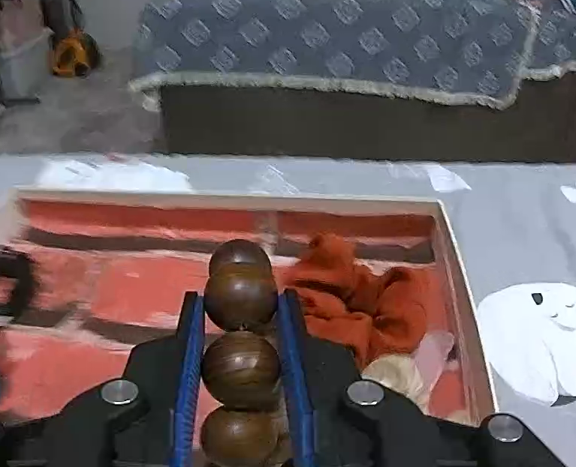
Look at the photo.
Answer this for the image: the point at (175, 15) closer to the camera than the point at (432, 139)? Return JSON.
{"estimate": true}
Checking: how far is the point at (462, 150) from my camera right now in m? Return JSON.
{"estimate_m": 1.55}
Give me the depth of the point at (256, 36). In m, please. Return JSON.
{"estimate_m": 1.30}
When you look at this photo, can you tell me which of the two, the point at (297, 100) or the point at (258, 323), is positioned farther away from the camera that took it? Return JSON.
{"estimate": "point at (297, 100)"}
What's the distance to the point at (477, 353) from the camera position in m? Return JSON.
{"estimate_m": 0.22}
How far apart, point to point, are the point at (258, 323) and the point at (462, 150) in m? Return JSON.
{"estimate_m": 1.59}
